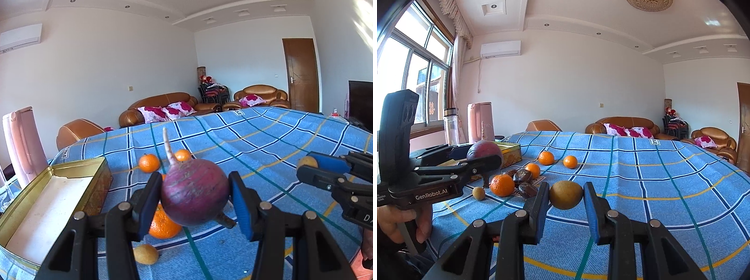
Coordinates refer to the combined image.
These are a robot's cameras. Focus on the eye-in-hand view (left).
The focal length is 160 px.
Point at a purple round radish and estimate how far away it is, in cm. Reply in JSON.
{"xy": [194, 192], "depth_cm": 9.2}
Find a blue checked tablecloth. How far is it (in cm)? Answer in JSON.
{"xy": [251, 144], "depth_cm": 40.0}
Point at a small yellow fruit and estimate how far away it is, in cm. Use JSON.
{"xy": [146, 254], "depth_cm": 12.3}
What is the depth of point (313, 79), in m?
3.130
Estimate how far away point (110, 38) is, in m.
2.244
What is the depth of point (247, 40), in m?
3.653
